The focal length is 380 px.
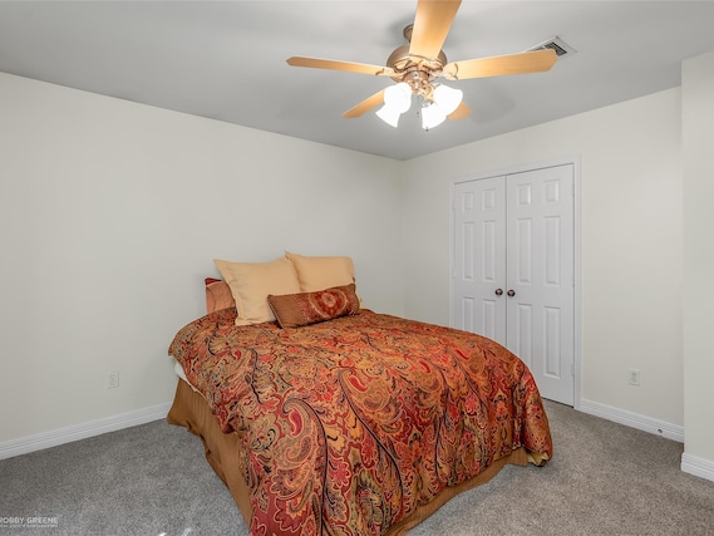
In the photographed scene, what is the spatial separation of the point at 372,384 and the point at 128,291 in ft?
6.97

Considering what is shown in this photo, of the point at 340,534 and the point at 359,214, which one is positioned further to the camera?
the point at 359,214

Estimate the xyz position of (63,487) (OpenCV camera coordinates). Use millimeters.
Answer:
(-1550, 1162, 2076)

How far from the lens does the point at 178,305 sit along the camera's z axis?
3054 mm

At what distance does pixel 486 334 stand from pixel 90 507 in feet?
10.5

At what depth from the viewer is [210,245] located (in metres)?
3.20

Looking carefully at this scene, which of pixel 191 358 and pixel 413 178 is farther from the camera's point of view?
pixel 413 178

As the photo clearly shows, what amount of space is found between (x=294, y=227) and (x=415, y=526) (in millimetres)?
2640

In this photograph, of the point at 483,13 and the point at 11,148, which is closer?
the point at 483,13

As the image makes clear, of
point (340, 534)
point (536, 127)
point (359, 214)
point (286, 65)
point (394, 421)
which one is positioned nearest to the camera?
point (340, 534)

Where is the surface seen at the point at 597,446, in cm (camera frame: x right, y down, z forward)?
(156, 115, 243)

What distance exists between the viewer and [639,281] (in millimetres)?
2707

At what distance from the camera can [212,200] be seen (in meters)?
3.21

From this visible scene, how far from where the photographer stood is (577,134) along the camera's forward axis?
9.85 ft

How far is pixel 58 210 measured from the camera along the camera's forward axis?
8.50ft

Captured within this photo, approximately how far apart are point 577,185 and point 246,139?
2789mm

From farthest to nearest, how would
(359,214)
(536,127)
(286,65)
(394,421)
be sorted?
(359,214), (536,127), (286,65), (394,421)

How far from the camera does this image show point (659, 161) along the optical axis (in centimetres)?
259

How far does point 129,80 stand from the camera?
2509 millimetres

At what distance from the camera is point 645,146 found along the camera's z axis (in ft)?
8.71

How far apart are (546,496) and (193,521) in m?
1.72

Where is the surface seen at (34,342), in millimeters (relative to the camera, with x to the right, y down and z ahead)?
(-2058, 473, 2515)

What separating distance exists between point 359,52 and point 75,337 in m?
2.58
